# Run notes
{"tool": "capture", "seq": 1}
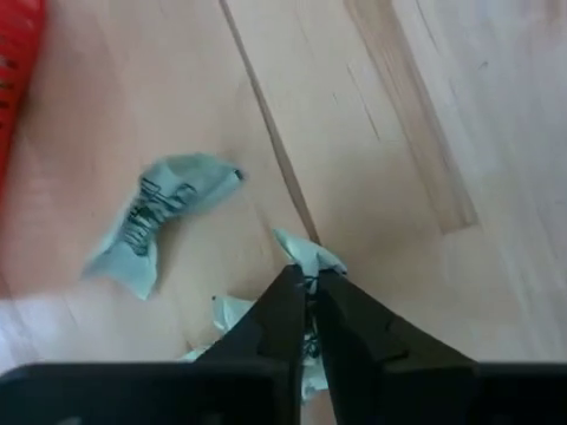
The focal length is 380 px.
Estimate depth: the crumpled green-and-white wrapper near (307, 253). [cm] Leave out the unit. 10.9
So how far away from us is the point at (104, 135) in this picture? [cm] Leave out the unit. 13.1
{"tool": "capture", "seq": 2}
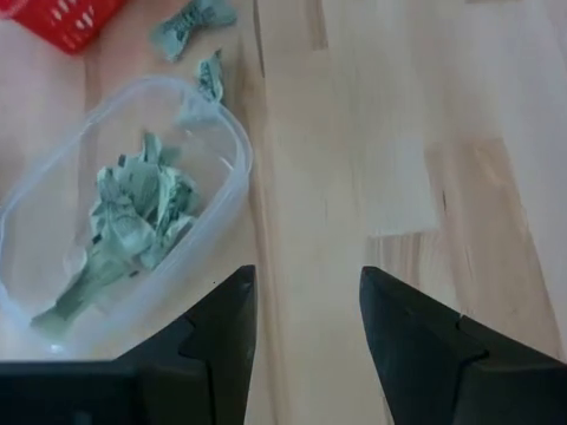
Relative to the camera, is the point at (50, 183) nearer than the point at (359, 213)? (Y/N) N
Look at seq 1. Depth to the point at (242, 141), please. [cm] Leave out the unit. 12.0
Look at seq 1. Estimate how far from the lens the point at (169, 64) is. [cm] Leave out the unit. 12.4
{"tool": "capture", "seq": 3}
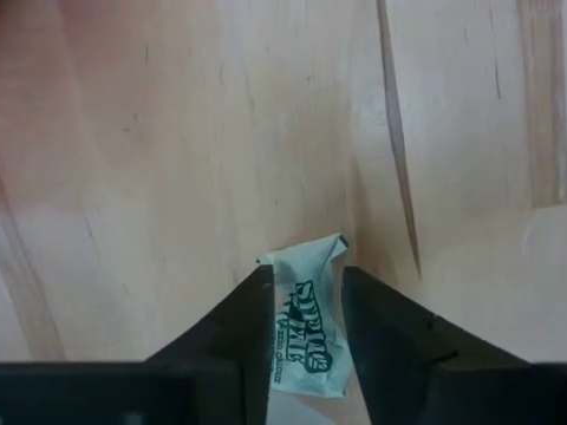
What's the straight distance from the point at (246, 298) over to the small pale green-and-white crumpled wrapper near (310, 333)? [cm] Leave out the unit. 3.7
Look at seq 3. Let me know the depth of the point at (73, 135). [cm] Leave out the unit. 11.1
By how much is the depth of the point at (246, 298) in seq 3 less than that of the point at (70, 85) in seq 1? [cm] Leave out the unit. 4.9
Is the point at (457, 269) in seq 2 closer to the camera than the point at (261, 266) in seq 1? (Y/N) N
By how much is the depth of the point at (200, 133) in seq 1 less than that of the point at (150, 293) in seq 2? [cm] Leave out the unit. 9.6
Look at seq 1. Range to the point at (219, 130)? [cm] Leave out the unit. 12.1
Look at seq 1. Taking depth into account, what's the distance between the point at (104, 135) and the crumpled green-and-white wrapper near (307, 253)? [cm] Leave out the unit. 8.2
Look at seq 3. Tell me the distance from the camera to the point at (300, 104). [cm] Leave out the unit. 10.7
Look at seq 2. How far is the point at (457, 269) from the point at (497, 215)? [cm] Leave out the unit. 3.7
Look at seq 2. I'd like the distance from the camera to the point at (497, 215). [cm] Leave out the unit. 20.4
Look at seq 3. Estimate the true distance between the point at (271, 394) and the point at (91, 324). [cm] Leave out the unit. 6.4
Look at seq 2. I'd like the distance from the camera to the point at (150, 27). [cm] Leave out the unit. 27.8
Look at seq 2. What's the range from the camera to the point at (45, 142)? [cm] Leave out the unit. 26.4
